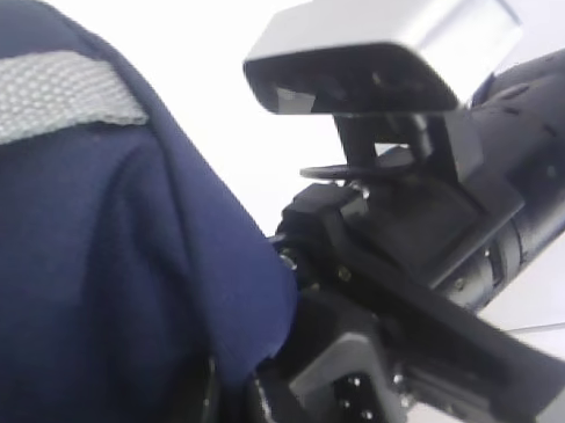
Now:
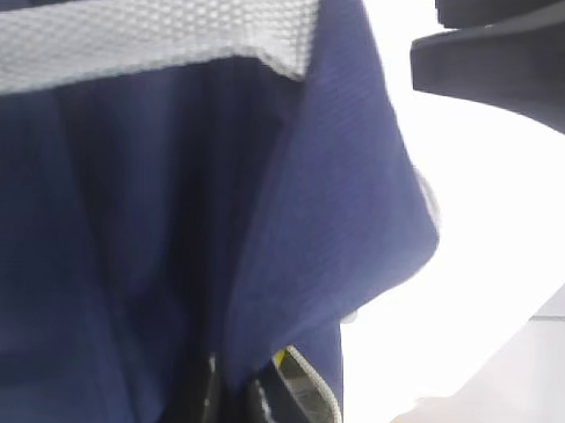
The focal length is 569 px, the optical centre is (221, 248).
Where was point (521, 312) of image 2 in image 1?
hidden
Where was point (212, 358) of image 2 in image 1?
on the gripper
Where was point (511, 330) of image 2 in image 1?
hidden
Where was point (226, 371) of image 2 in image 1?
on the gripper
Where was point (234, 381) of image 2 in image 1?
on the gripper
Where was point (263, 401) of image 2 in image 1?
on the gripper
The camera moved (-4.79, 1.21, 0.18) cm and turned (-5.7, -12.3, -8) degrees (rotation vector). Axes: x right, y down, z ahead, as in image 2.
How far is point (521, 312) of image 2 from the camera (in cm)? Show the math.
In image 1: hidden, so can't triangulate
Depth by eye ≈ 58.8 cm
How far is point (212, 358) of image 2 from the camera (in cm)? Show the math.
In image 1: it moves with the camera, so can't triangulate
Depth by eye ≈ 11.3 cm
